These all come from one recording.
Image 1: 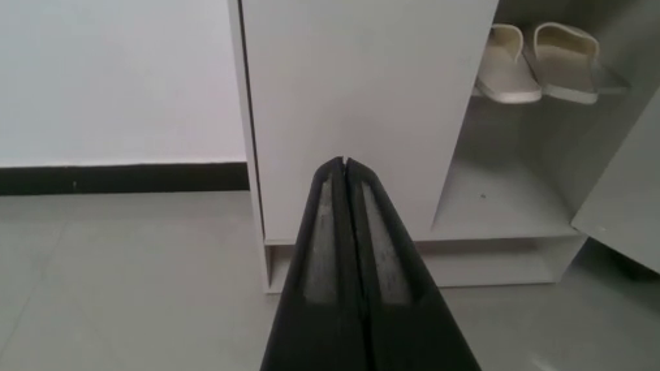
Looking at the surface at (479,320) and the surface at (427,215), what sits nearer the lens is the surface at (427,215).
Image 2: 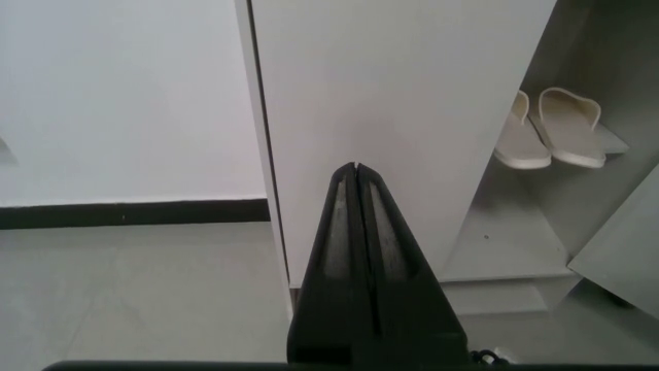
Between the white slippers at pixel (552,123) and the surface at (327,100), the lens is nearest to the surface at (327,100).
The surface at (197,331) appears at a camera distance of 71.8 cm.
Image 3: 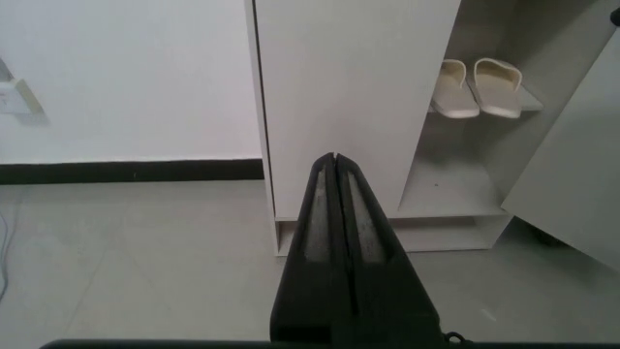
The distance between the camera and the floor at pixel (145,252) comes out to 84.0 cm.
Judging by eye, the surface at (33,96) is 80.7 cm from the camera.
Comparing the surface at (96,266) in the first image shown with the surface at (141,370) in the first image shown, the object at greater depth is the surface at (96,266) in the first image shown.
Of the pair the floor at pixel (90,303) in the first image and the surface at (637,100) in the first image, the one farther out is the floor at pixel (90,303) in the first image.
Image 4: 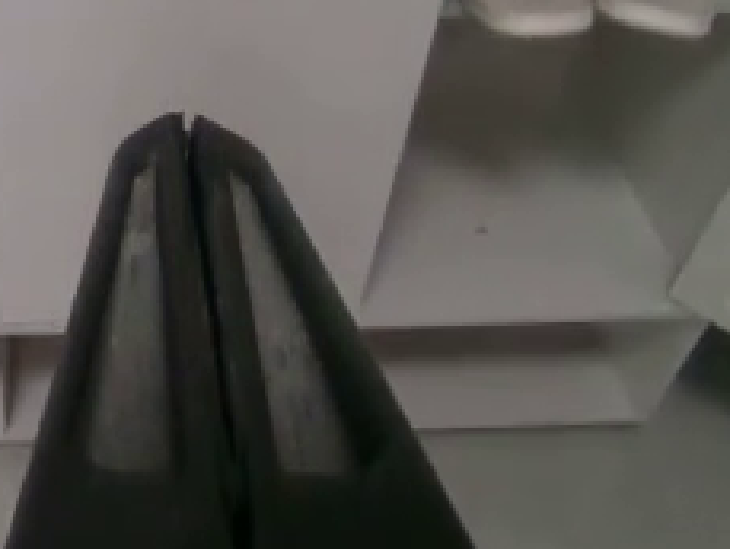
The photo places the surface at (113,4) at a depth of 57.2 cm.
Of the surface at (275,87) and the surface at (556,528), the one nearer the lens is the surface at (275,87).
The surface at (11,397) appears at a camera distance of 84.7 cm.
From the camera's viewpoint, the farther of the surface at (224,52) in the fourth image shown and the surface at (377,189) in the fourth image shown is the surface at (377,189) in the fourth image shown.
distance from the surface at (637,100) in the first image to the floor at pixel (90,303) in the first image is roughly 98.0 cm
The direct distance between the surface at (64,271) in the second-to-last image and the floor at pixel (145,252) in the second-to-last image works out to 19.6 cm.
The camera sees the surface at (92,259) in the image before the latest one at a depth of 82.5 cm.
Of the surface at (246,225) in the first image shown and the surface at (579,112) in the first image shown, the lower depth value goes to the surface at (579,112) in the first image shown.
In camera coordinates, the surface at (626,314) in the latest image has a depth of 91.7 cm.
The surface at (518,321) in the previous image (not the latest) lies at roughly 73.6 cm from the camera.
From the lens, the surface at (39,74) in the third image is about 77.0 cm away.
